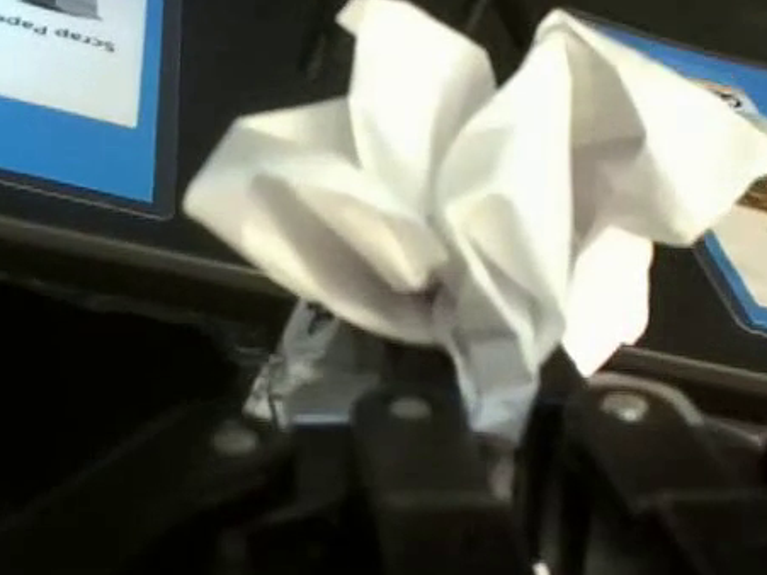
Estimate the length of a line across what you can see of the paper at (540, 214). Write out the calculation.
Actual span ≈ 4.5 cm
Edge pixels: (351, 74), (649, 295)
Apparent span = √((649 - 351)² + (295 - 74)²) = 371 px
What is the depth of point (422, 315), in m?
0.14
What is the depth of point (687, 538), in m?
0.10
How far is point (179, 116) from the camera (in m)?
0.41
